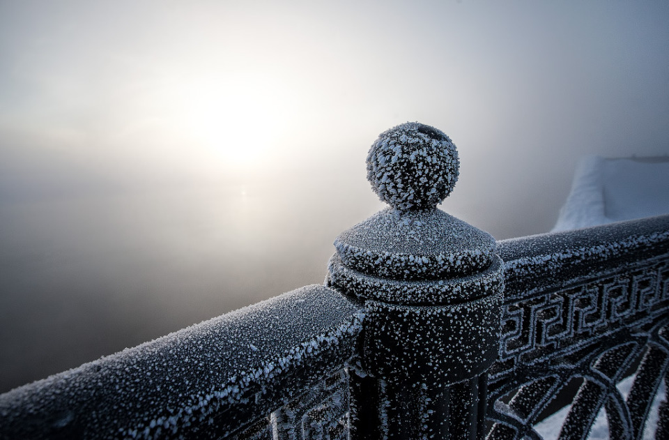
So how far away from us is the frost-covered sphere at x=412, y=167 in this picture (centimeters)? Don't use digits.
Forty-four centimetres
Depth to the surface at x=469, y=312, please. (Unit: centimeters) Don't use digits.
Forty-three centimetres
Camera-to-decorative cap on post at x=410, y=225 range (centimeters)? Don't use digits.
Forty-six centimetres
